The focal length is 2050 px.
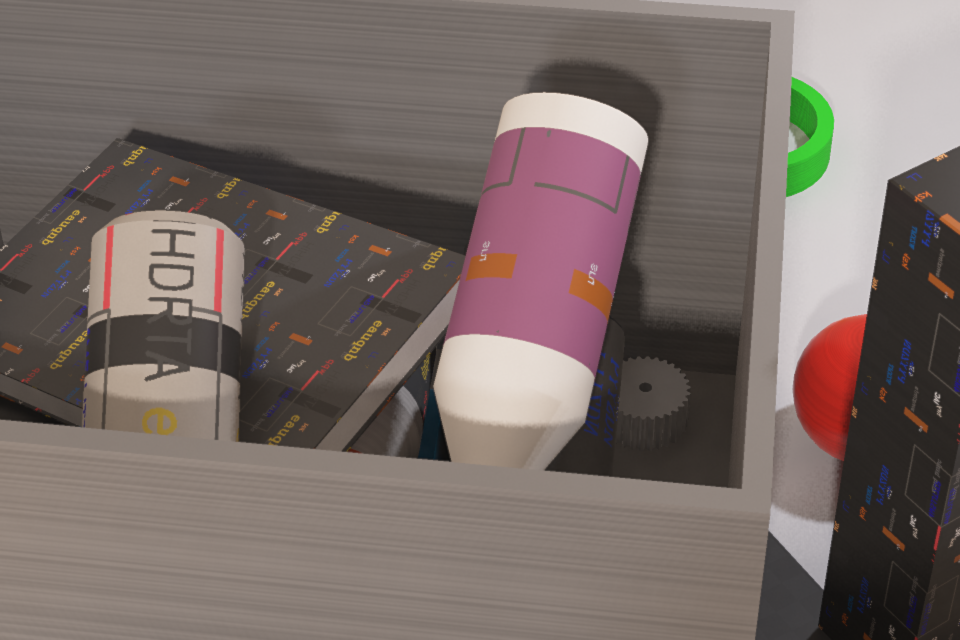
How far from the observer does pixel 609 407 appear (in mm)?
840

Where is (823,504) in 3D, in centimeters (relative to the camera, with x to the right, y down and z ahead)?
(16.6, 8.9, 98.8)

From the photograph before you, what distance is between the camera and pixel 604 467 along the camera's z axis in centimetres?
82.8

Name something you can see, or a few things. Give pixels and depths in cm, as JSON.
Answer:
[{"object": "bottle", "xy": [538, 280], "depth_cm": 78.0}]

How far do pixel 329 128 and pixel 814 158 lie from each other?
1.033 ft

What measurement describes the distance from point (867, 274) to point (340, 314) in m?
0.378

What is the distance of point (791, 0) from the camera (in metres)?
1.304

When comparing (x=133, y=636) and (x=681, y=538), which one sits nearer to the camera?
(x=681, y=538)

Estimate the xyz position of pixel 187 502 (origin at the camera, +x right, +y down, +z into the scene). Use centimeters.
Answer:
(-10.4, 6.5, 72.7)

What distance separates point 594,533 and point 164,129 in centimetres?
38.0

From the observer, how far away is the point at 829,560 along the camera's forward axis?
89.8cm

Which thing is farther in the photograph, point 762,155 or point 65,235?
point 65,235

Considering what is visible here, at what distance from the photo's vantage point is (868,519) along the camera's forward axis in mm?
858

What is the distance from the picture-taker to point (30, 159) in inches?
39.96

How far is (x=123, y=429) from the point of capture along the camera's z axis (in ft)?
2.527

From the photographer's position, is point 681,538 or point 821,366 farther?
point 821,366

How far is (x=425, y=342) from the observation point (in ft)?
2.773

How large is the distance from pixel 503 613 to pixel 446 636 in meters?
0.027
